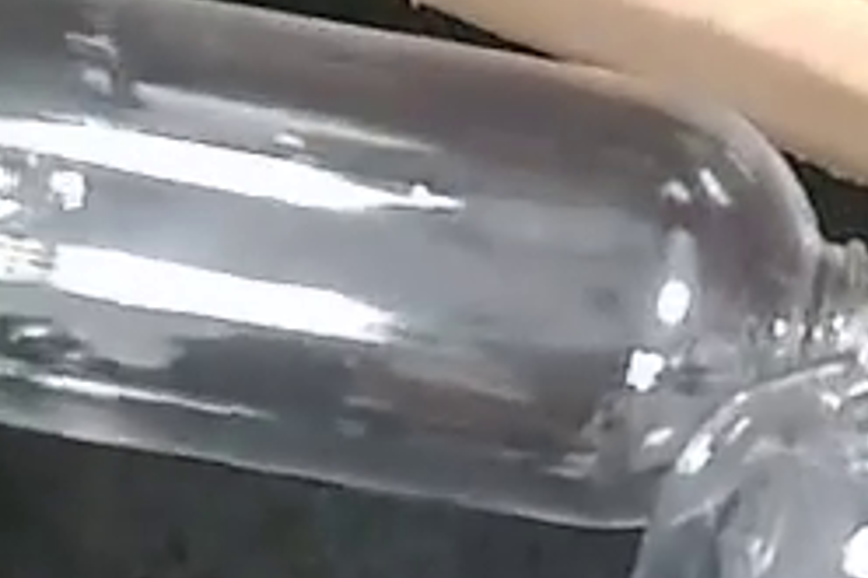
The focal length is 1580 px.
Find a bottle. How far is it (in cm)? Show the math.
Position in the image: (68, 208)
Edges: (232, 460), (306, 22)
Apparent span = sqrt((306 - 232)^2 + (460 - 22)^2) = 444 px
Physical span: about 4.1 cm
Distance from the camera = focal length * physical span / apparent span = 1580 * 4.1 / 444 = 14.6 cm
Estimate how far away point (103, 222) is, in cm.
13.9
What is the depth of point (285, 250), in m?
0.139
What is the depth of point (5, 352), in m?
0.142
